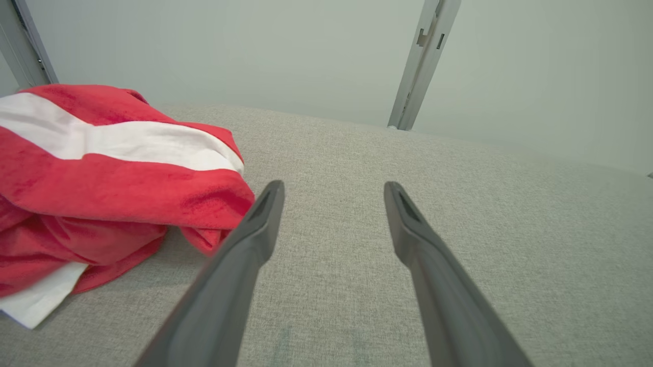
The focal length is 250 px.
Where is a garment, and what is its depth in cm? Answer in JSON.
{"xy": [102, 167], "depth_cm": 14.1}
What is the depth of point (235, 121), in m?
0.374
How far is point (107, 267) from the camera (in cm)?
16.9
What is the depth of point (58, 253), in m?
0.142
